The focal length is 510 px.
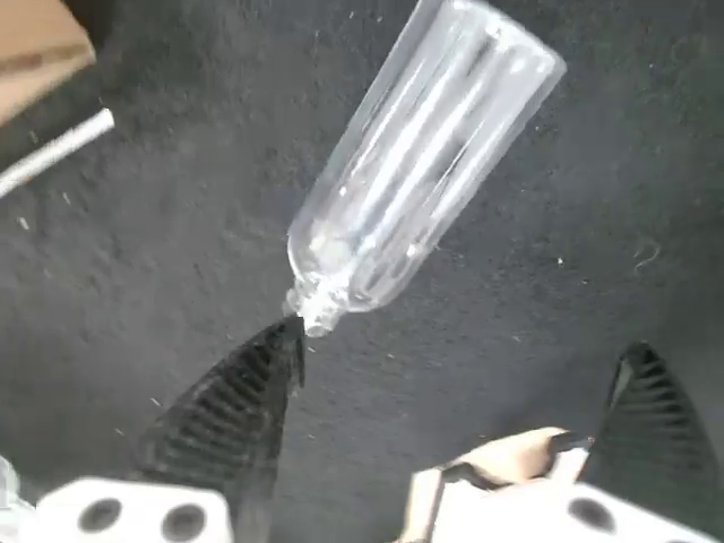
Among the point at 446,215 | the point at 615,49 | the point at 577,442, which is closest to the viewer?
the point at 615,49

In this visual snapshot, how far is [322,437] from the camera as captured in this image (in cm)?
23.7

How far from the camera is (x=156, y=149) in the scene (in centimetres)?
17.5

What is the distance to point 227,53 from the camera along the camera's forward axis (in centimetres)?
15.8

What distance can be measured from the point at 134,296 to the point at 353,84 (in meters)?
0.12

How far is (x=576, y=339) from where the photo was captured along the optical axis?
7.97 inches

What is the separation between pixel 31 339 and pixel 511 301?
20.0 centimetres

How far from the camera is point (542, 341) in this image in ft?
0.67

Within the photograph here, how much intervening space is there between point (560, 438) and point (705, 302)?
0.08m

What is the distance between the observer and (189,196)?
0.599 feet

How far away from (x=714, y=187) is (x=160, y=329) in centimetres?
21.1

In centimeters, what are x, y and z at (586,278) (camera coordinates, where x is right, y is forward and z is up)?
(8.5, 19.0, -0.4)

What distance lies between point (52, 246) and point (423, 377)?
0.15 meters

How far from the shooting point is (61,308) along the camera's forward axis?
0.689 feet

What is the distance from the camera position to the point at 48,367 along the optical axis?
0.23 m

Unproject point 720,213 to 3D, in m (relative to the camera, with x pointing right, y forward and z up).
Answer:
(0.124, 0.174, 0.018)

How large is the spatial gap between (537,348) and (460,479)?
0.08 metres

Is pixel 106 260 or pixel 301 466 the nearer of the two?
pixel 106 260

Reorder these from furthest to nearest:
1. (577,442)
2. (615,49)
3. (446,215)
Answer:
1. (577,442)
2. (446,215)
3. (615,49)

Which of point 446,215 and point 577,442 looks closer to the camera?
point 446,215

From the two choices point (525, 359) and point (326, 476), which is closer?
point (525, 359)

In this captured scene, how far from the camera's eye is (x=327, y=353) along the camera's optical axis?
0.21 meters

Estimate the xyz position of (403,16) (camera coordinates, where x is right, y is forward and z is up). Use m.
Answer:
(0.014, 0.150, 0.073)
